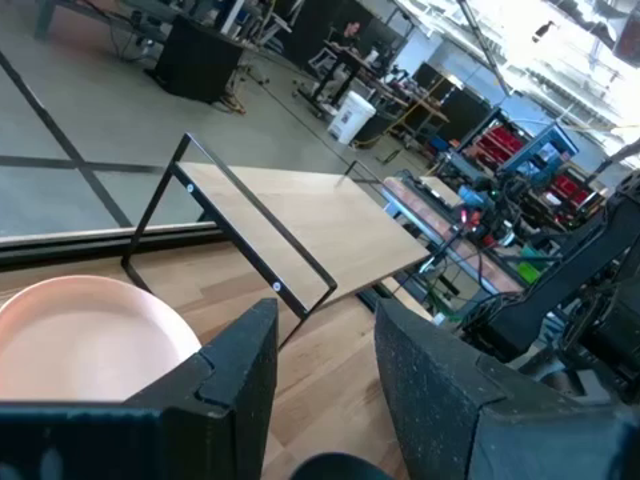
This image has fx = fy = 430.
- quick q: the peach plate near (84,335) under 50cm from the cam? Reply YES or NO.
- YES
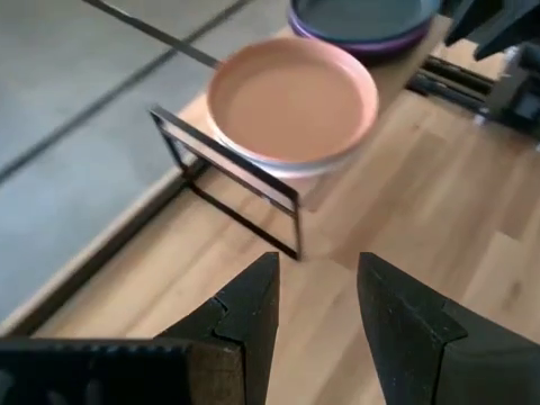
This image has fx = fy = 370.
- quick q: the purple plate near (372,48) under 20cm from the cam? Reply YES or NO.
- NO
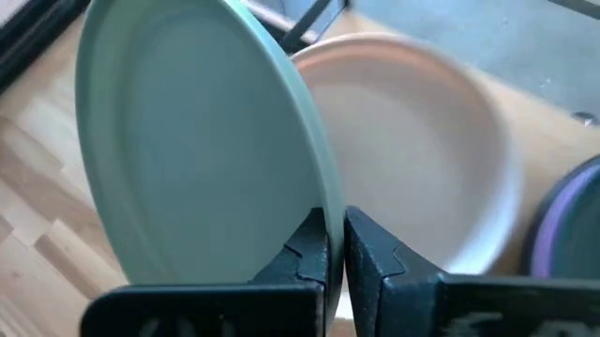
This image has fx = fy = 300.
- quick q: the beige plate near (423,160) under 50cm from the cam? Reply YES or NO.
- YES
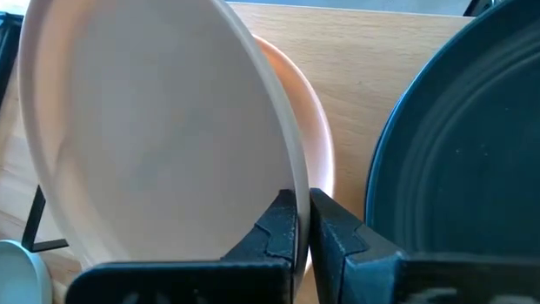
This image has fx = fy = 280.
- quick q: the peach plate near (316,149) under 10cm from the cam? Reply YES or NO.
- NO
